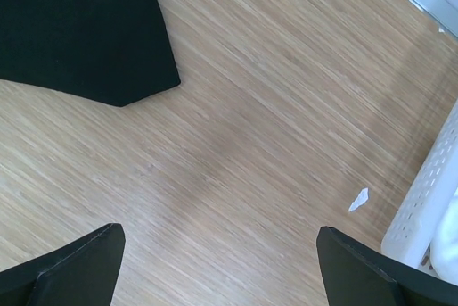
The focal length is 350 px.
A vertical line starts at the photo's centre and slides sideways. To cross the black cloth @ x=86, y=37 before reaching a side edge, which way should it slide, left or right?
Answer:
left
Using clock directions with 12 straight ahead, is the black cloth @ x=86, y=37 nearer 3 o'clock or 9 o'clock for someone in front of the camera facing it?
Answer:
3 o'clock
